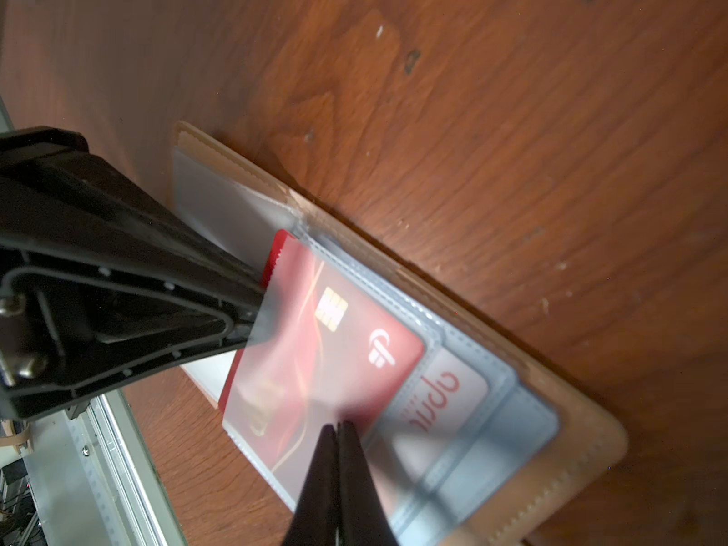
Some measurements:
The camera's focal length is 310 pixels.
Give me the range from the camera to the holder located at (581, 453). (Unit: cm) 7.3 centimeters
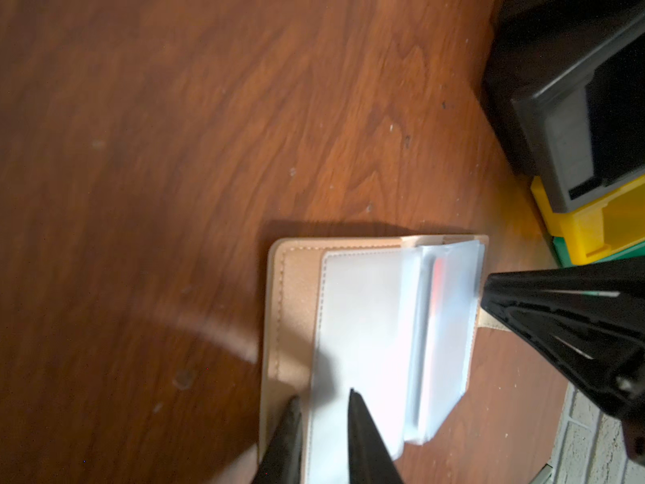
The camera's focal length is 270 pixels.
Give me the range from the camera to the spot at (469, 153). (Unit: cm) 15.9 centimeters
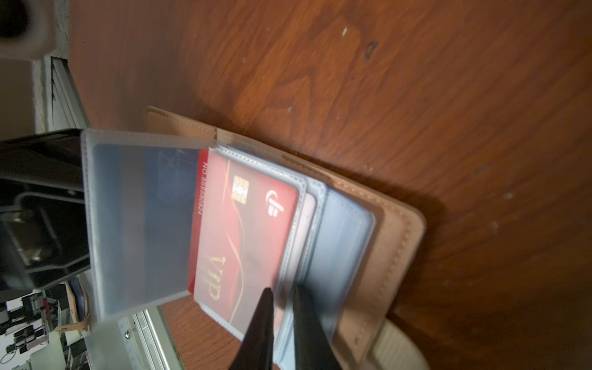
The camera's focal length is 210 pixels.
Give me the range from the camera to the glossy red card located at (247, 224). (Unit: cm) 9.8 centimeters
